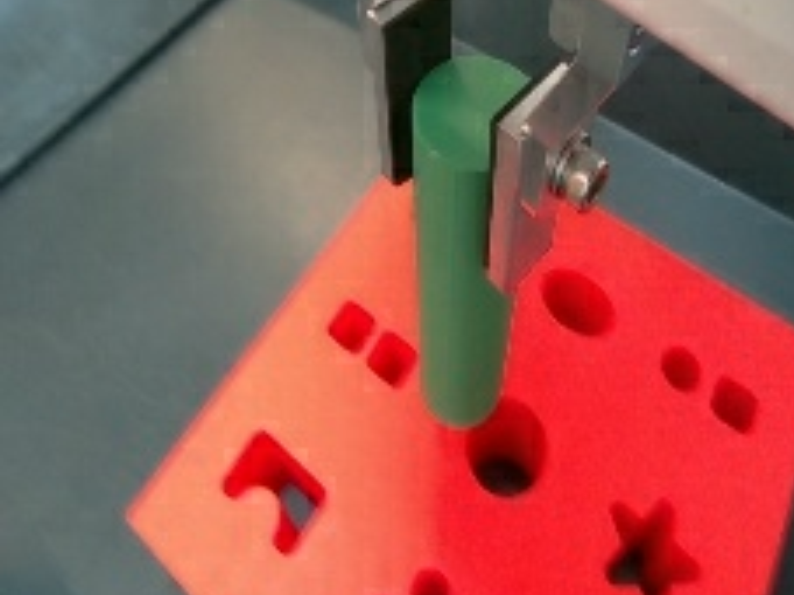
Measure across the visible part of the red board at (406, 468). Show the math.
Real size ≈ 25.0 cm
Edges: (199, 415), (775, 564)
Size in pixels = sqrt((775 - 199)^2 + (564 - 415)^2) = 595 px
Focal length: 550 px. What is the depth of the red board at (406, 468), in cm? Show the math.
Depth = focal length * real size / size in pixels = 550 * 25.0 / 595 = 23.1 cm
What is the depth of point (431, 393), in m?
0.204
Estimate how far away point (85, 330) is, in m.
0.336
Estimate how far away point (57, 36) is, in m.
0.411
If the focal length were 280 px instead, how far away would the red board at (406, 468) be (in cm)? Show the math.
Depth = focal length * real size / size in pixels = 280 * 25.0 / 595 = 11.8 cm
